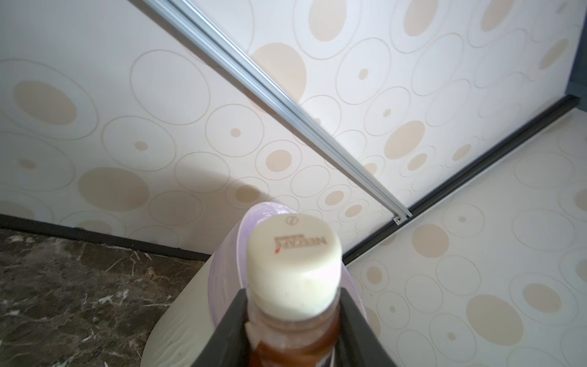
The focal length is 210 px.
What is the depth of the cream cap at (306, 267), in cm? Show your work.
Real size ~ 3.0 cm
Opposite edges: (246, 267), (341, 267)
Size in the image = 341 - 246 = 95 px
Distance = focal length * real size / size in the image = 210 * 3.0 / 95 = 6.6 cm
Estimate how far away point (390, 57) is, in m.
0.360
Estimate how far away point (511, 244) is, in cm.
55.5
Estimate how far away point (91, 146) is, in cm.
32.6
